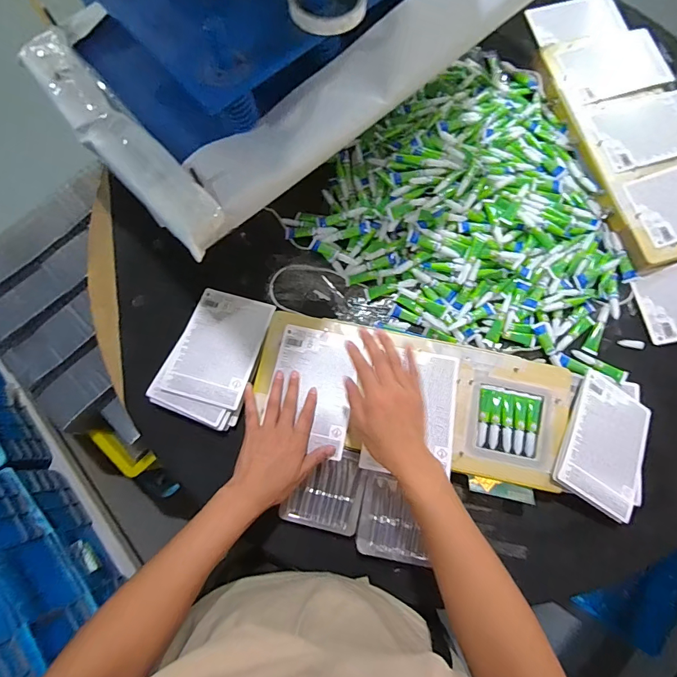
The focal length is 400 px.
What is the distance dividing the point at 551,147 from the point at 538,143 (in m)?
0.024

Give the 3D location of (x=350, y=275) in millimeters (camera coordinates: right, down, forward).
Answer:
(19, -98, 623)

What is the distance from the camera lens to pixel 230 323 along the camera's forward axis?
60.1 centimetres

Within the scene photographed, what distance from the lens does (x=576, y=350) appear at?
601 mm

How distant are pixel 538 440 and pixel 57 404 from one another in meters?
0.788

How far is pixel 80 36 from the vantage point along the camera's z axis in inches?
21.39

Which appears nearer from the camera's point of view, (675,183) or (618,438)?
(618,438)

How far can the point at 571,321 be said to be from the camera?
604mm

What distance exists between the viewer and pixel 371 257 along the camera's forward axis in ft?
2.030

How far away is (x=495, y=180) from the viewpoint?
0.624m

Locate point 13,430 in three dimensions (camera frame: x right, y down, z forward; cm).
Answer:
(-57.0, 16.1, 70.7)

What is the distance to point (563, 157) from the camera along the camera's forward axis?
665 millimetres

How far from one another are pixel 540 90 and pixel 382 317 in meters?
0.505

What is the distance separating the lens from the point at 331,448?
0.516 metres

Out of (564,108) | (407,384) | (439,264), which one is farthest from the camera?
(564,108)

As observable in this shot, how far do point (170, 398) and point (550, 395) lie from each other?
1.732ft

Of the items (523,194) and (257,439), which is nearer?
(257,439)

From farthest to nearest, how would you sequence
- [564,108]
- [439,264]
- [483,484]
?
[564,108] > [439,264] > [483,484]

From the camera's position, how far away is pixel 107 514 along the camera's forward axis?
2.531 feet

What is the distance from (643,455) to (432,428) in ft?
0.983

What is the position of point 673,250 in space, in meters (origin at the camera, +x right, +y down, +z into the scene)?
(0.503, -0.132, 0.604)

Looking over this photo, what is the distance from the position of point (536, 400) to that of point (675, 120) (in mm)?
531

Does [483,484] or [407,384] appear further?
[483,484]
